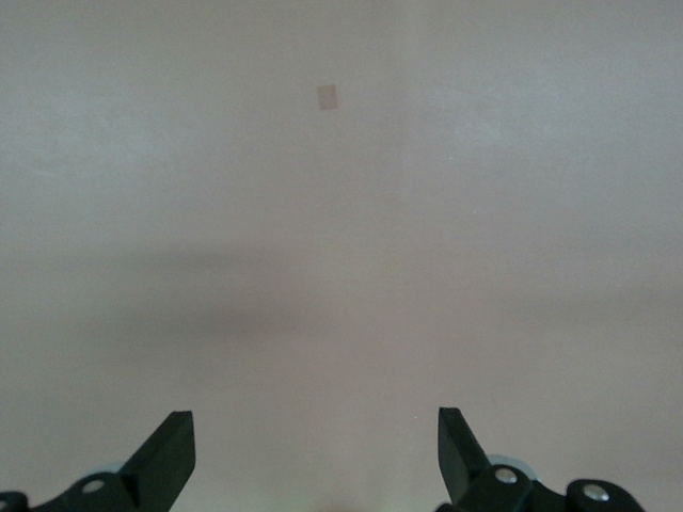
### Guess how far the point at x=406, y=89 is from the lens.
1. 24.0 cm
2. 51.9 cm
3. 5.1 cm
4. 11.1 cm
2

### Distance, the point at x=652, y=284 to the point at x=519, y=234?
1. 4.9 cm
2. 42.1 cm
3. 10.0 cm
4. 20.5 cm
4

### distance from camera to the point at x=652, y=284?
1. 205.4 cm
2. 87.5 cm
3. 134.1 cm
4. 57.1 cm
4

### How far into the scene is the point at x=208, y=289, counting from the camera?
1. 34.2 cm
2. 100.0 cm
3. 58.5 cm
3

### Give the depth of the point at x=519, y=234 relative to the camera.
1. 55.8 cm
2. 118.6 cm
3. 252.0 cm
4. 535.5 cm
1

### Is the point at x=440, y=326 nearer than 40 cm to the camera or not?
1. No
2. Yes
1

